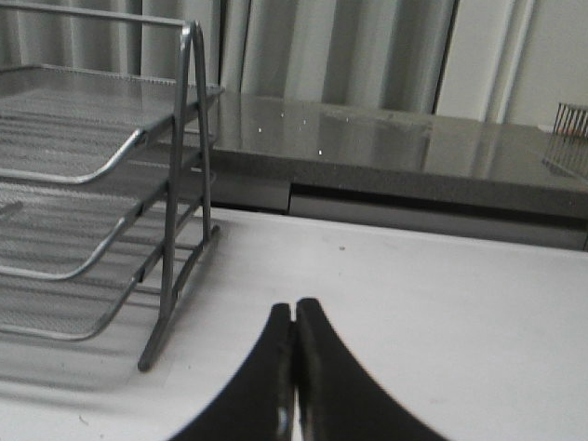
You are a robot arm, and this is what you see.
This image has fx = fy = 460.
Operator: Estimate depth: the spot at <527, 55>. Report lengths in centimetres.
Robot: 108.8 cm
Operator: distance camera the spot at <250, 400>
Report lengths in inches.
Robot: 2.8 in
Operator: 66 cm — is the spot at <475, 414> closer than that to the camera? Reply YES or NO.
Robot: YES
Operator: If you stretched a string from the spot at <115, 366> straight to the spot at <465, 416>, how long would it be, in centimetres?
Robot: 28.6 cm
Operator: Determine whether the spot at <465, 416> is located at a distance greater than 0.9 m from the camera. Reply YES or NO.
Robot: NO
